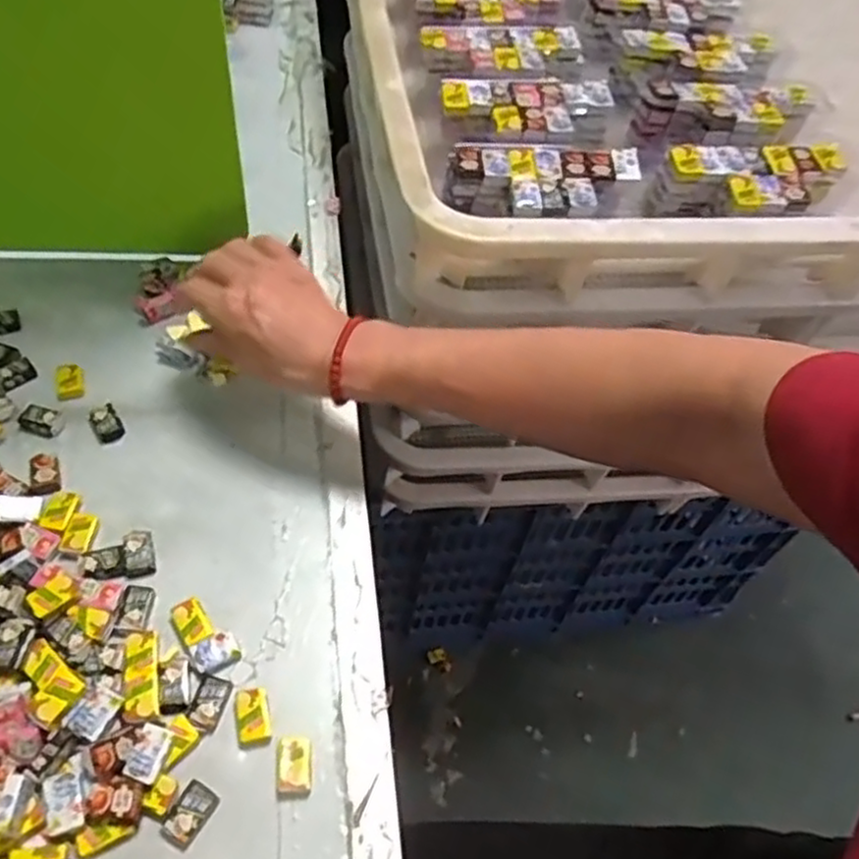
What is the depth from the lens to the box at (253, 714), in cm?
38.2
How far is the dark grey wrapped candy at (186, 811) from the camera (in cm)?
35.4
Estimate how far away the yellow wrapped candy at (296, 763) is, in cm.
37.1
